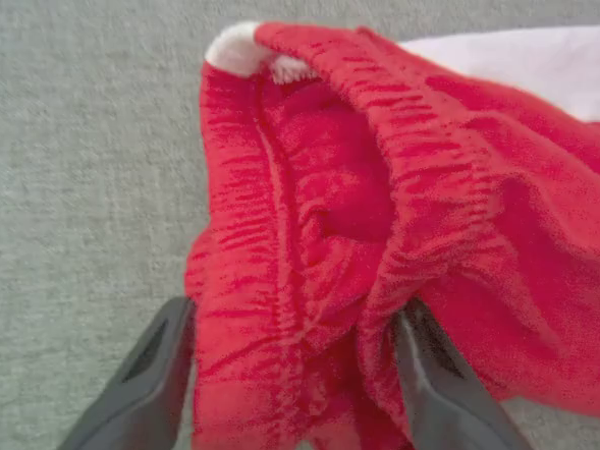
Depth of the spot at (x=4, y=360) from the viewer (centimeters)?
It's roughly 11.3 centimeters from the lens.

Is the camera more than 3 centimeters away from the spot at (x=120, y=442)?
Yes.

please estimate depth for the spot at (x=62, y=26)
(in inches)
5.8 inches, roughly.

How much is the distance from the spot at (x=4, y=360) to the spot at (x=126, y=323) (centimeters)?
Somewhere around 2.7 centimeters.

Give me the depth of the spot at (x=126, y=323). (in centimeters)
It's 12.1 centimeters away.

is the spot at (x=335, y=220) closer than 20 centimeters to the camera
Yes.

